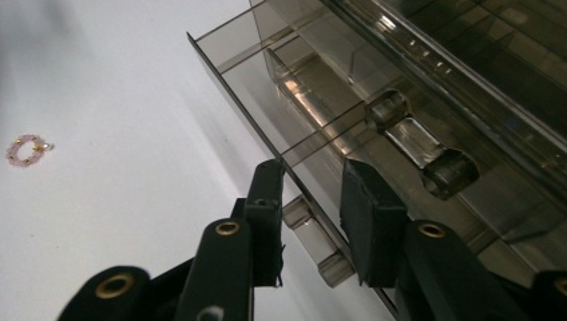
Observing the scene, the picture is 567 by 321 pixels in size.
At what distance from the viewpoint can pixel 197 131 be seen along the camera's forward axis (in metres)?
0.202

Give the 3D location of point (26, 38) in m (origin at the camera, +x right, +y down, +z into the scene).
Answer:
(-0.246, -0.117, 0.277)

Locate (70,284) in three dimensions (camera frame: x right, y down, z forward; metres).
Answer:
(-0.128, 0.074, 0.173)

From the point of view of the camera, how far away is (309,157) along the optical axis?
0.177m

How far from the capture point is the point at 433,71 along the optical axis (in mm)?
71

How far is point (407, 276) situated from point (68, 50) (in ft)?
1.053

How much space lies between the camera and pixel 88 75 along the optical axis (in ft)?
0.799

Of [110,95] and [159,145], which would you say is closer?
[159,145]

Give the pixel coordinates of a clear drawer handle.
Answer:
[314, 252]

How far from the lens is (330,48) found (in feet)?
0.338

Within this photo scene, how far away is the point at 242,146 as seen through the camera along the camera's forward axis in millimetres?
191

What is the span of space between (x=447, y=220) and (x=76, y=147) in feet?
0.818

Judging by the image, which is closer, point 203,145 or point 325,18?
point 325,18

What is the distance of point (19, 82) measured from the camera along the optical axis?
254mm

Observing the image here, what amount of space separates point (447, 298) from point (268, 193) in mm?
47

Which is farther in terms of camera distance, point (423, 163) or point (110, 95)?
point (110, 95)

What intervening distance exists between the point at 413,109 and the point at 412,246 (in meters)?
0.040

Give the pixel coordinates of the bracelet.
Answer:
(24, 147)

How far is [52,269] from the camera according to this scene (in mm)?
179
